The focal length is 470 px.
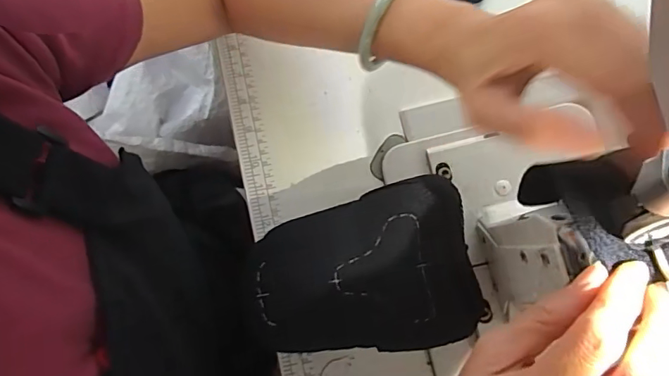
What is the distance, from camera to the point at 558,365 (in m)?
0.175

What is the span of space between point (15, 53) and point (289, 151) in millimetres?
218

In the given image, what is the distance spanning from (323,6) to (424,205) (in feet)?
0.473

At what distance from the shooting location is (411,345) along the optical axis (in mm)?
304

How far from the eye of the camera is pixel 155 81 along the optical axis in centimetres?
56.2

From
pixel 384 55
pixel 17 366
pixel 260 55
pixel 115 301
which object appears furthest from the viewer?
pixel 260 55

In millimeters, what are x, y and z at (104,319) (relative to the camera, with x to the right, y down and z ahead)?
(-119, 68, 243)

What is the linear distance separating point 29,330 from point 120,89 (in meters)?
0.422

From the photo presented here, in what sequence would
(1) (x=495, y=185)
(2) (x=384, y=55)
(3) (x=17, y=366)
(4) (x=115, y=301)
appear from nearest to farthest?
(3) (x=17, y=366)
(4) (x=115, y=301)
(2) (x=384, y=55)
(1) (x=495, y=185)

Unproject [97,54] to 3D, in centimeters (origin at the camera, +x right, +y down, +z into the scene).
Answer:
(-13.5, -7.6, 26.8)

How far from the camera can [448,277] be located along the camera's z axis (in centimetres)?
30.5

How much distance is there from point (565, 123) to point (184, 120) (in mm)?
468

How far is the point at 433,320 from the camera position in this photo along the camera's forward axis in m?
0.302

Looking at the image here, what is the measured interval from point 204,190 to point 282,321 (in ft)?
0.945

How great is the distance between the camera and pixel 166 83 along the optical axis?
56.9 cm

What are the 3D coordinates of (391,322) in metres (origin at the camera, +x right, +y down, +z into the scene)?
(0.037, 0.087, 0.304)

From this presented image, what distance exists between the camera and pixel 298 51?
0.415 metres

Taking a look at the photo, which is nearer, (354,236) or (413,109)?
(354,236)

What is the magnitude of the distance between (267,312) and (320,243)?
0.185 ft

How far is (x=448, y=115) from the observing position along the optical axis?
399 mm

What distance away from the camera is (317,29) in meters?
0.315

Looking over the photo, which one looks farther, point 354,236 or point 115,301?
point 354,236

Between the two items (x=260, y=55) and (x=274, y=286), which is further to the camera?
(x=260, y=55)
